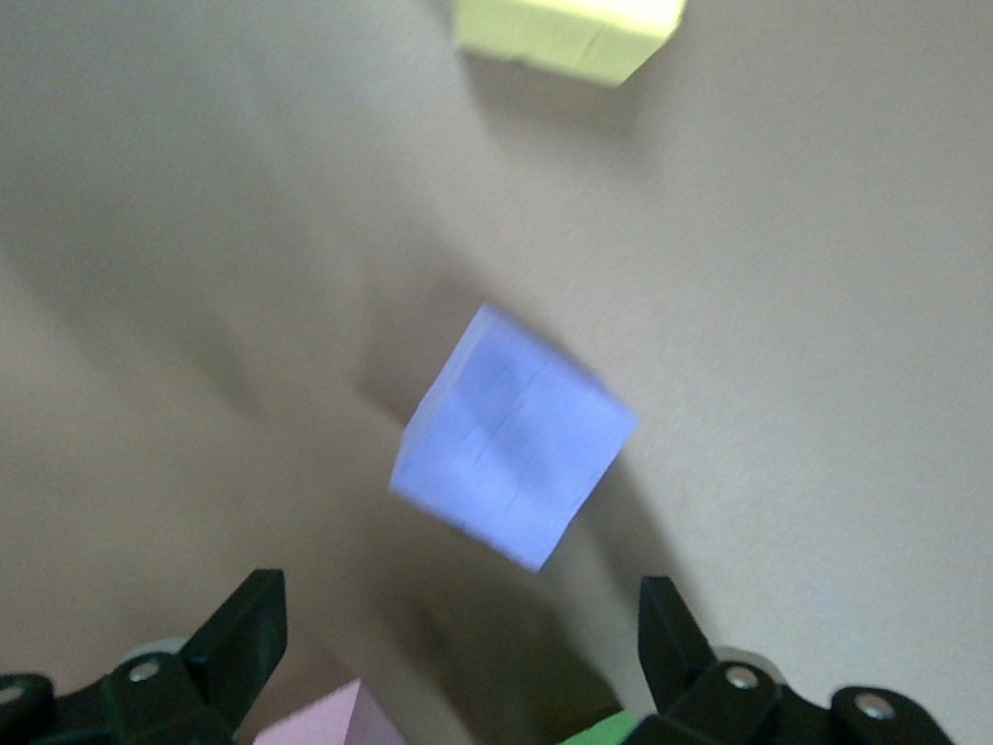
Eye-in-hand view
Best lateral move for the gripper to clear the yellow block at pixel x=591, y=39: left.
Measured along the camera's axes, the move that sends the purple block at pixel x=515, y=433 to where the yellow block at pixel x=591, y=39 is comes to 2.3 cm right, 12.2 cm up and 0.8 cm back.
